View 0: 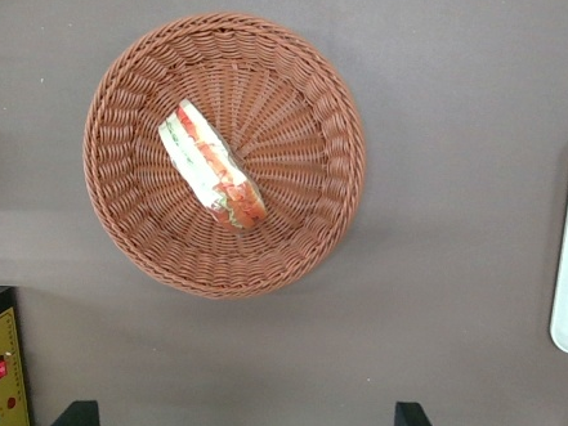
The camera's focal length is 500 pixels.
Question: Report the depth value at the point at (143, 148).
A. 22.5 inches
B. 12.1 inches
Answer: A. 22.5 inches

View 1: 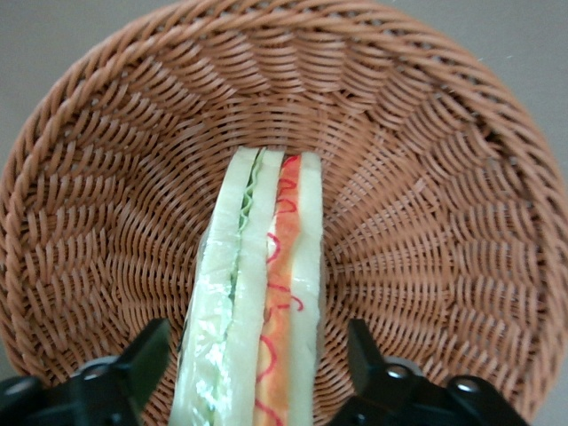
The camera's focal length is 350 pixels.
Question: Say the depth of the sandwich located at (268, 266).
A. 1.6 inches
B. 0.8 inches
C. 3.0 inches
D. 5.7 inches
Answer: D. 5.7 inches

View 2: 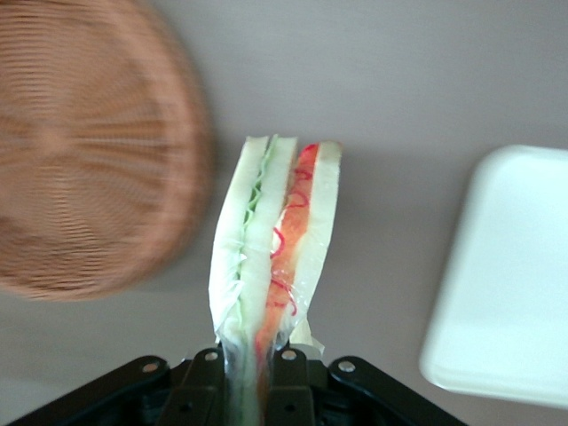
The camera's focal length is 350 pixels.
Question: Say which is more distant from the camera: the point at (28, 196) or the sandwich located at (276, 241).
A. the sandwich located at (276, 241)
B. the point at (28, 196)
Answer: B. the point at (28, 196)

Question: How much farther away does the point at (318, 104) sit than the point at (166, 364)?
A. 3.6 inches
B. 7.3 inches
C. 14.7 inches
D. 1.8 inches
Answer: B. 7.3 inches

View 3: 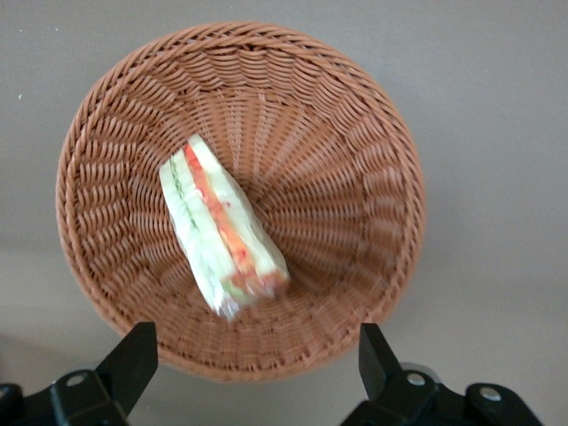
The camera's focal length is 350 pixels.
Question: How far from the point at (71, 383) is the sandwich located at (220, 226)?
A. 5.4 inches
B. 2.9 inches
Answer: A. 5.4 inches

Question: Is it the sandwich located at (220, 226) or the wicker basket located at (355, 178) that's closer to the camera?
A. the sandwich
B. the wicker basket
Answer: A. the sandwich

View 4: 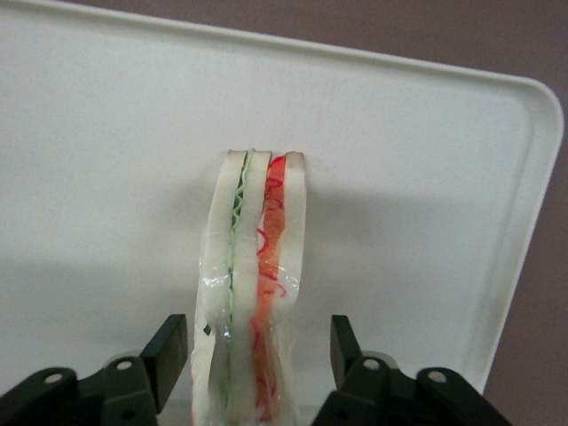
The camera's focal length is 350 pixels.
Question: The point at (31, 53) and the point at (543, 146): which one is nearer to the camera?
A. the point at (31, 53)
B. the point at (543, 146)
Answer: A. the point at (31, 53)

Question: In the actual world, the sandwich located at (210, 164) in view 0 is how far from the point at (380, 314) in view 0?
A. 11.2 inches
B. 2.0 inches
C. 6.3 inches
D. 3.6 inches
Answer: A. 11.2 inches

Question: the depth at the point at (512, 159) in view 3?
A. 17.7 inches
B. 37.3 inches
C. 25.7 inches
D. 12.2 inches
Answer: D. 12.2 inches

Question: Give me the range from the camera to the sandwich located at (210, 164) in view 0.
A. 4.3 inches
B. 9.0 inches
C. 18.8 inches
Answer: C. 18.8 inches

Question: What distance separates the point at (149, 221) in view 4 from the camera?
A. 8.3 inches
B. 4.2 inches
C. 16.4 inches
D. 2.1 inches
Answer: A. 8.3 inches

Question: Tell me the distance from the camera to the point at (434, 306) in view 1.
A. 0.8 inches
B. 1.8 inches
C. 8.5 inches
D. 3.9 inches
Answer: C. 8.5 inches

